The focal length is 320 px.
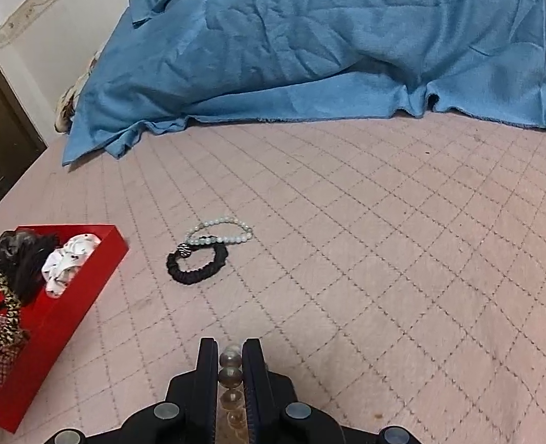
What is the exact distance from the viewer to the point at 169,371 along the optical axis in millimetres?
205

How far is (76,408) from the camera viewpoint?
0.604 ft

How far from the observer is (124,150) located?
1.845ft

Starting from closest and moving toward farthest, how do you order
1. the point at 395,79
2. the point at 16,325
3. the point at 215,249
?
the point at 16,325 < the point at 215,249 < the point at 395,79

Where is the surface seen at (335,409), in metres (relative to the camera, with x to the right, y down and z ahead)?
(0.041, 0.109, 0.165)

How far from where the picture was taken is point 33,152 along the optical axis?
1044mm

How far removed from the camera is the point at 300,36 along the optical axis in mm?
445

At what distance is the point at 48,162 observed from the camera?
26.99 inches

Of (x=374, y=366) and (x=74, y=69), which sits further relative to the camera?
(x=74, y=69)

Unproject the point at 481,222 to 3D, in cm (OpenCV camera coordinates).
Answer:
(19.4, -0.7, 25.1)

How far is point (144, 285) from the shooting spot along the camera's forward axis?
0.918 ft

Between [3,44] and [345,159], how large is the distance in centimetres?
138.1

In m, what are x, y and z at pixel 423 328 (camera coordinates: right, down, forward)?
(0.106, 0.068, 0.194)

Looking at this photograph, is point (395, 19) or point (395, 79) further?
point (395, 79)

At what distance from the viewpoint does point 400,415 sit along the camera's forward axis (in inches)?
6.05

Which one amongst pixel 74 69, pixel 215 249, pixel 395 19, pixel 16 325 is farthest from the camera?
pixel 74 69

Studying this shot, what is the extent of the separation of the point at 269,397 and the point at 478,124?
1.500 feet

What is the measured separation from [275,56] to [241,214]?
30.1 centimetres

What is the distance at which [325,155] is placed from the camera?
37.7 centimetres

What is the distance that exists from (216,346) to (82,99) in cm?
76.9

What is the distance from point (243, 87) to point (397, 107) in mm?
259

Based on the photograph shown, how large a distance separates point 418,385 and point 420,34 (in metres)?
0.470
